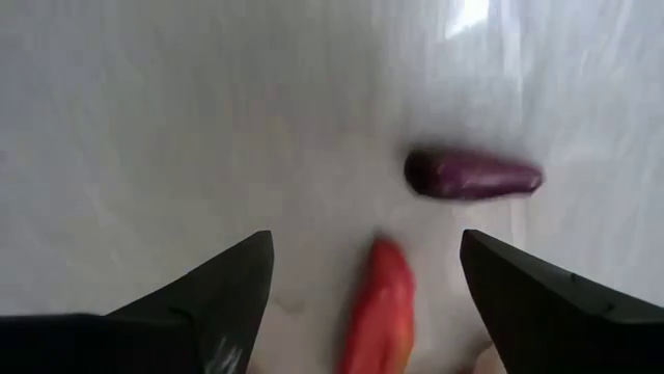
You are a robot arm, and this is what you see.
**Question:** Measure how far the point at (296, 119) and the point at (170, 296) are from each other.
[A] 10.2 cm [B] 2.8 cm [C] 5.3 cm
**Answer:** A

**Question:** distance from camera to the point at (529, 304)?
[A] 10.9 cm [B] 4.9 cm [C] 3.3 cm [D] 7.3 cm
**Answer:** D

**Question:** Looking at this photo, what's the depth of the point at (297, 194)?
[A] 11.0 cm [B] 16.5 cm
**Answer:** B

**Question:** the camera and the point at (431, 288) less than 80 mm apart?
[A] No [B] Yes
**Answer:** A

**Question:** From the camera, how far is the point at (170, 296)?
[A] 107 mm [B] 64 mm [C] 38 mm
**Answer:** B

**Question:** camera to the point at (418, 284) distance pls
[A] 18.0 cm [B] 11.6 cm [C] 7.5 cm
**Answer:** A

